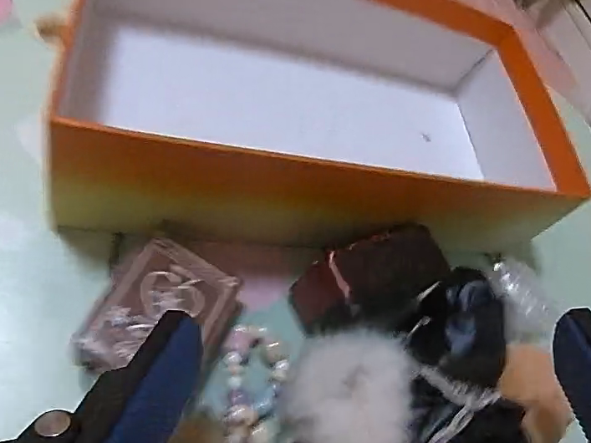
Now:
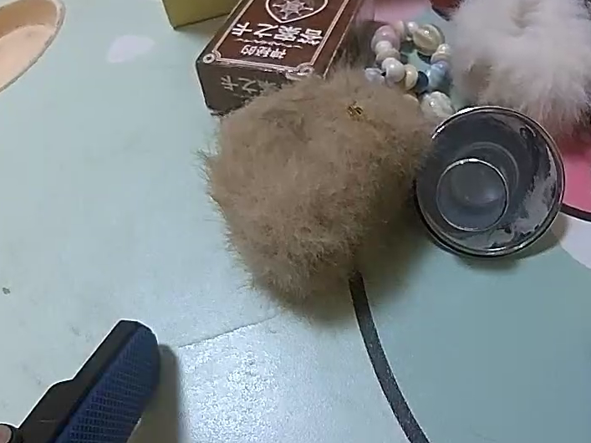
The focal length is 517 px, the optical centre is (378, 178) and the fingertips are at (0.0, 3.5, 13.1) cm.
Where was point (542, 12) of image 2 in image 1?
[371, 383]
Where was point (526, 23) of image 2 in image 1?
[355, 387]
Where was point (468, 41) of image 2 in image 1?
[304, 396]
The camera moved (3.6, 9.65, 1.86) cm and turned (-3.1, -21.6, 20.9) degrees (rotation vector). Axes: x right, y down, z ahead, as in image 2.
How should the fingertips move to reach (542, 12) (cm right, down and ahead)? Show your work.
Same point in image 1: (371, 383)
Lens distortion: too large to triangulate
Estimated depth ≈ 14.2 cm
Right of the camera ≈ 4.9 cm
Down from the camera ≈ -4.9 cm
From the fingertips = (right, down, depth) - fingertips = (4.9, -4.9, 14.2) - (0.0, 3.5, 13.1) = (4.9, -8.4, 1.1) cm
If I closed now, would that point be between the fingertips? no
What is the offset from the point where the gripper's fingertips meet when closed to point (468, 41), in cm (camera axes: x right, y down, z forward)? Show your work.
Same point in image 1: (304, 396)
Lens distortion: too large to triangulate
Estimated depth ≈ 13.6 cm
Right of the camera ≈ 2.5 cm
Down from the camera ≈ -3.7 cm
From the fingertips = (right, down, depth) - fingertips = (2.5, -3.7, 13.6) - (0.0, 3.5, 13.1) = (2.5, -7.2, 0.5) cm
If I closed now, would that point be between the fingertips? no
